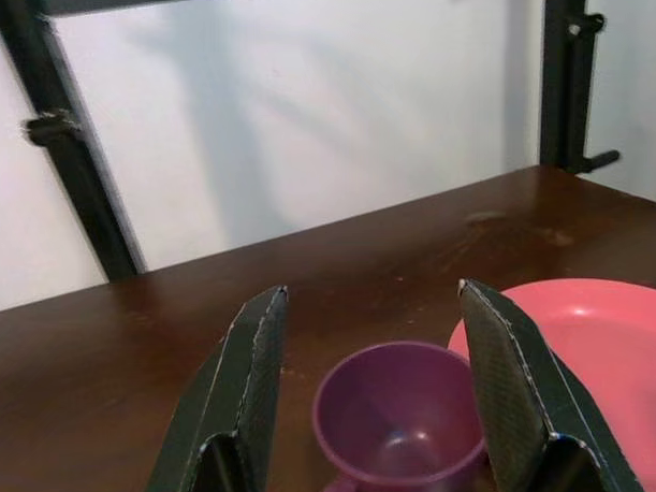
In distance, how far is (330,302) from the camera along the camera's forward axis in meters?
0.431

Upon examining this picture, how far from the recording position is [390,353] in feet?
0.865

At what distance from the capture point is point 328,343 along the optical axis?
375mm

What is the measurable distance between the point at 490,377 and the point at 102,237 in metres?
0.619

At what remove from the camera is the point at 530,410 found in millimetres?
70

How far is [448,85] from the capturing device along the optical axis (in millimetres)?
894

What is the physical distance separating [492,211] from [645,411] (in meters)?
0.318

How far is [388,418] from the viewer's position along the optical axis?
0.859 ft

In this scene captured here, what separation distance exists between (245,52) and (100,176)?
329 millimetres

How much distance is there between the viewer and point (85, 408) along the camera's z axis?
354mm

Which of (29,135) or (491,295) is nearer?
(491,295)

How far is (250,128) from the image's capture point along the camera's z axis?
0.798 m

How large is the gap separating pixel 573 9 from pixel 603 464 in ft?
2.844

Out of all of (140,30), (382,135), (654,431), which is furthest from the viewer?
(382,135)

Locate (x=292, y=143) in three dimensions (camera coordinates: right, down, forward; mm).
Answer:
(-68, -196, 834)

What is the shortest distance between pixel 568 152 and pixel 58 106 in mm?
836

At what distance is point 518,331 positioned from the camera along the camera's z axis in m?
0.082

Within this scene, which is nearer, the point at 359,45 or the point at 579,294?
the point at 579,294

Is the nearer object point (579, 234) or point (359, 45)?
point (579, 234)

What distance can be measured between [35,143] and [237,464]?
1.941 ft

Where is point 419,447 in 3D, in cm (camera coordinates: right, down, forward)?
(5.4, 11.8, 25.6)

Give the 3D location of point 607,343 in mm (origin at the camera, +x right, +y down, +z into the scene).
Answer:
(203, 71, 313)

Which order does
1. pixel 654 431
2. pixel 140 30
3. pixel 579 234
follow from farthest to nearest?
pixel 140 30, pixel 579 234, pixel 654 431
